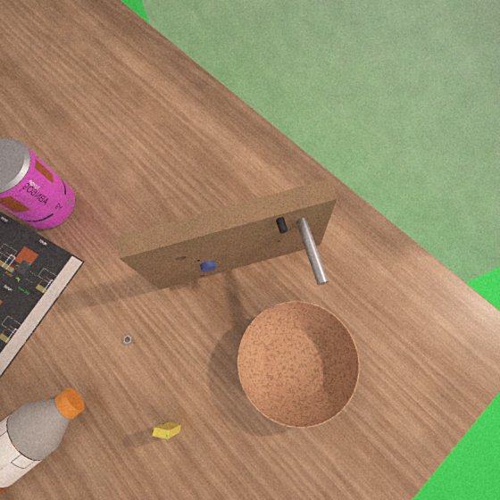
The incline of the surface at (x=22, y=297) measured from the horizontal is 0 deg.
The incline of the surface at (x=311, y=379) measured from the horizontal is 0 deg.
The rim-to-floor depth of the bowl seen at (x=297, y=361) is 0.040 metres.
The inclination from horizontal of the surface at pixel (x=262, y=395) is 53 deg.
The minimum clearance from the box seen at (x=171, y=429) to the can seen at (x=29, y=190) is 0.297 metres.
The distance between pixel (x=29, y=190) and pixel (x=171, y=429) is 0.314 metres.
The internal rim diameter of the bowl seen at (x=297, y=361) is 0.127 metres.
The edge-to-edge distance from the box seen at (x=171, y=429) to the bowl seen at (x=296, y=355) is 0.083 metres.
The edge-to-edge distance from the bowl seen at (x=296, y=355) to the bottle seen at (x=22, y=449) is 0.177 metres.
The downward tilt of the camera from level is 71 deg.
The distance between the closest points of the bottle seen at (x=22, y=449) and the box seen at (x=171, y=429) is 0.089 metres.
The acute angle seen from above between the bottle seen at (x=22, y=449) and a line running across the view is 38 deg.
